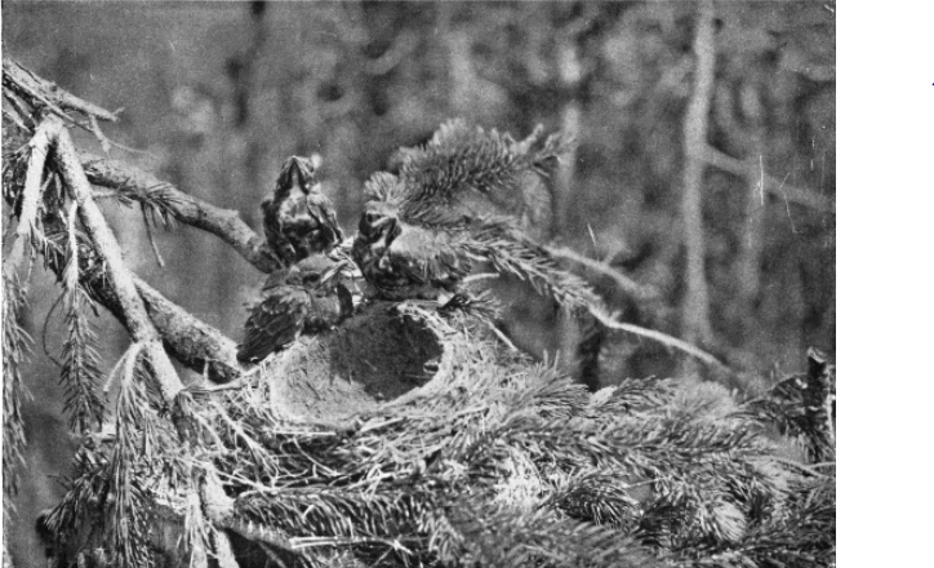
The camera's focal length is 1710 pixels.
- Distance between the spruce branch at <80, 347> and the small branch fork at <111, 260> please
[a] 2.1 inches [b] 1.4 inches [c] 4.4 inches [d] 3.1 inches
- [a] 2.1 inches
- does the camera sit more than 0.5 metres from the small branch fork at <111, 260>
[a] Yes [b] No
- [a] Yes
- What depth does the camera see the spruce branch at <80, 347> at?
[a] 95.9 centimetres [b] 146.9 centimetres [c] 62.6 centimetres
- [a] 95.9 centimetres
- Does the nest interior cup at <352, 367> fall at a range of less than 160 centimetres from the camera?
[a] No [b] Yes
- [b] Yes
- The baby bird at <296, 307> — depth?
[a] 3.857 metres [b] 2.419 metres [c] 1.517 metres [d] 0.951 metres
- [d] 0.951 metres
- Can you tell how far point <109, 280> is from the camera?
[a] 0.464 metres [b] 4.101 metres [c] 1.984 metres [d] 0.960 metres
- [d] 0.960 metres
